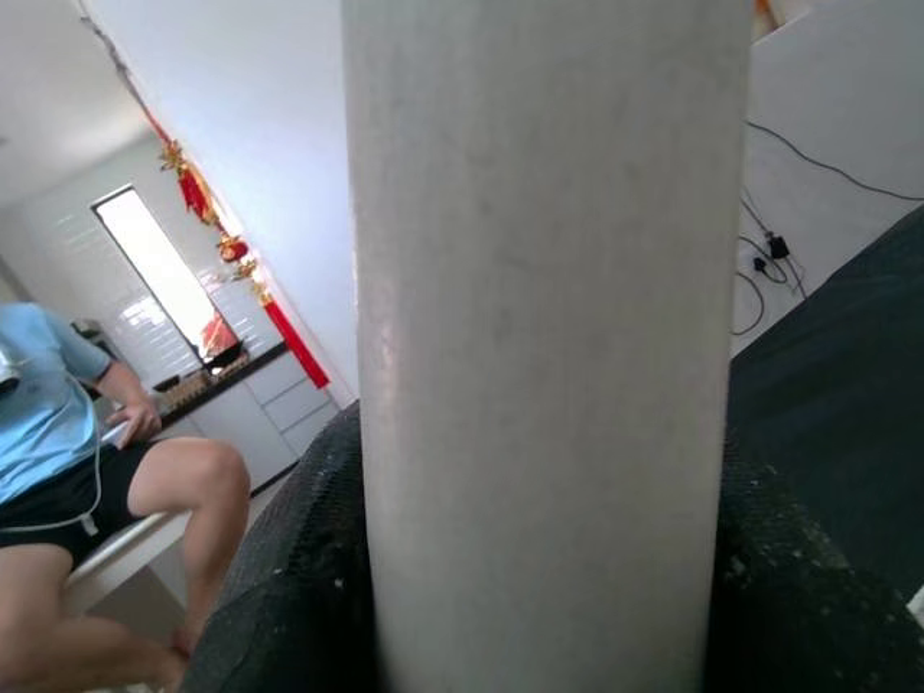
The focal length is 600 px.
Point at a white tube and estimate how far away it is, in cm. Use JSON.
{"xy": [546, 145], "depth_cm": 5.2}
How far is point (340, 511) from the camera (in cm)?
6.4
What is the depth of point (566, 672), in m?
0.056
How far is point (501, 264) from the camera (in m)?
0.052
